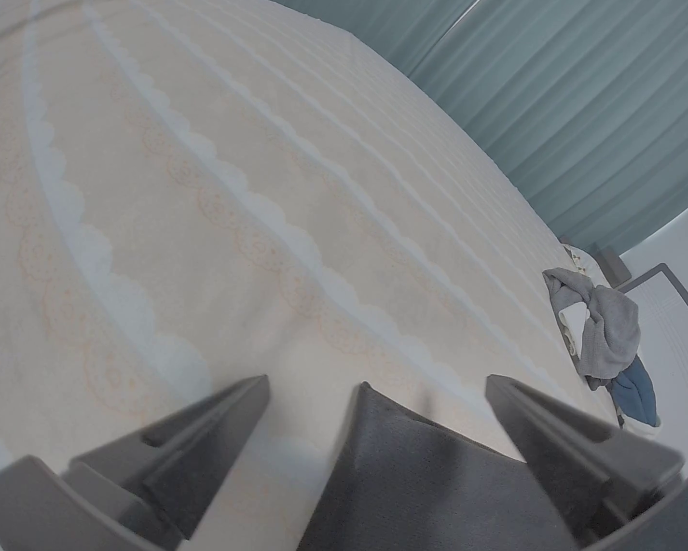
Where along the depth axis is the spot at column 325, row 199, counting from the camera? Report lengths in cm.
16.0 cm.
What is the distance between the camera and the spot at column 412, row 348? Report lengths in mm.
135 mm.
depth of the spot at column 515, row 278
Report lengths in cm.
28.6 cm.
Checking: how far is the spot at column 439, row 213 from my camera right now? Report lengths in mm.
247 mm.
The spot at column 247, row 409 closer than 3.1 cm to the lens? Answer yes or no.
No.
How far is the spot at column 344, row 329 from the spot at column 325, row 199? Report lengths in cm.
8.6 cm.
